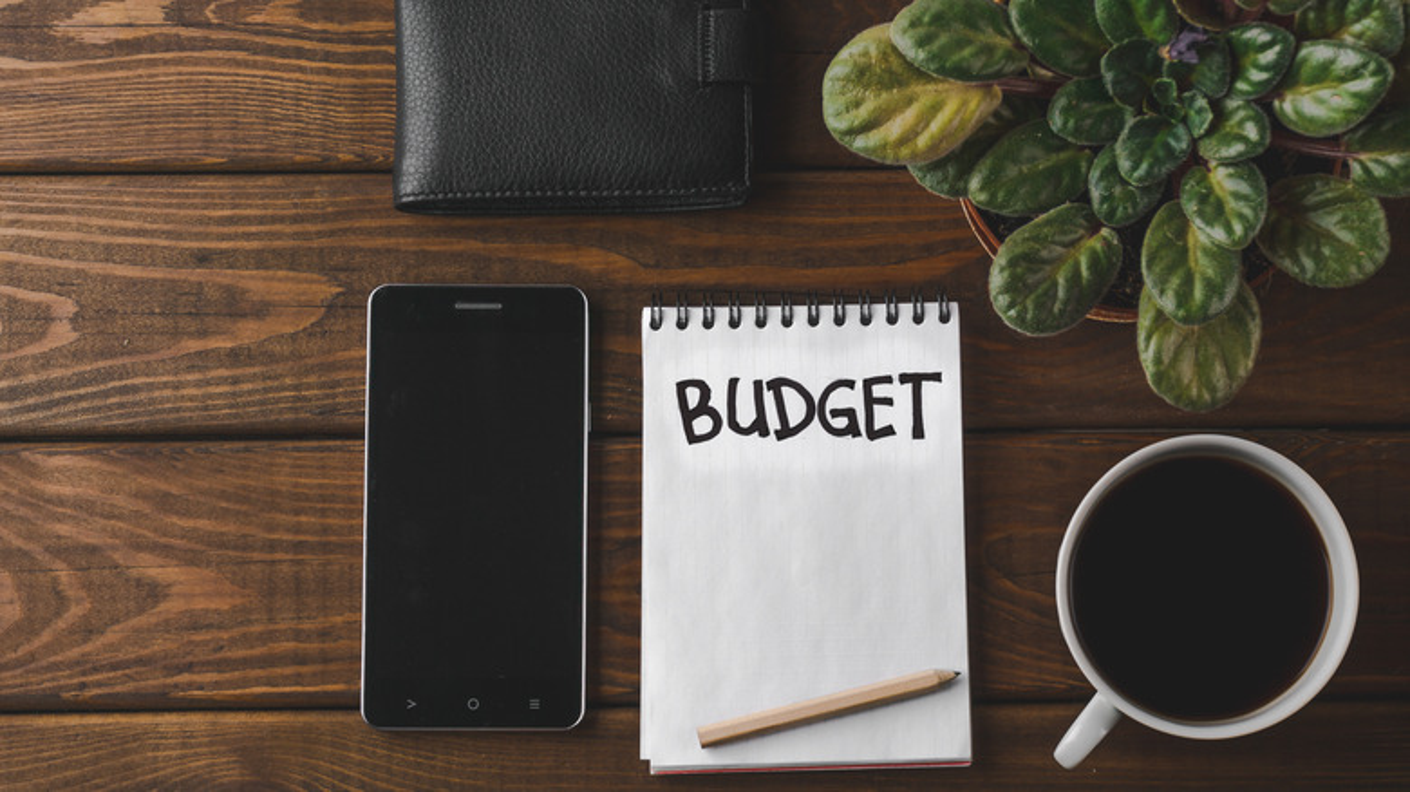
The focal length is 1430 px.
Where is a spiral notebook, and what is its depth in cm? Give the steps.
Pixel: (801, 528)
Opposite edges: (801, 301), (801, 767)
Size in the image = 767 - 301 = 466 px
Actual size ≈ 15.3 cm
Distance = focal length × actual size / size in the image = 1430 × 15.3 / 466 = 47.0 cm
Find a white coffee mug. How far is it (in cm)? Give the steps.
Pixel: (1309, 673)
Opposite edges: (1067, 767), (1316, 485)
Size in the image = √((1316 - 1067)² + (767 - 485)²) = 376 px
Actual size ≈ 11.0 cm
Distance = focal length × actual size / size in the image = 1430 × 11.0 / 376 = 41.8 cm
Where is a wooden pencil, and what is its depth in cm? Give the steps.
Pixel: (823, 707)
Opposite edges: (698, 736), (958, 673)
Size in the image = √((958 - 698)² + (736 - 673)²) = 268 px
Actual size ≈ 8.7 cm
Distance = focal length × actual size / size in the image = 1430 × 8.7 / 268 = 46.4 cm
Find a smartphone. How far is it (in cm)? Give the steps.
Pixel: (474, 507)
Opposite edges: (470, 727), (481, 286)
Size in the image = √((481 - 470)² + (727 - 286)²) = 441 px
Actual size ≈ 14.6 cm
Distance = focal length × actual size / size in the image = 1430 × 14.6 / 441 = 47.3 cm
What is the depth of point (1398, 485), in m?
0.470
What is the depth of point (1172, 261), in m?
0.364
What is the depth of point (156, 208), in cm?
48.5
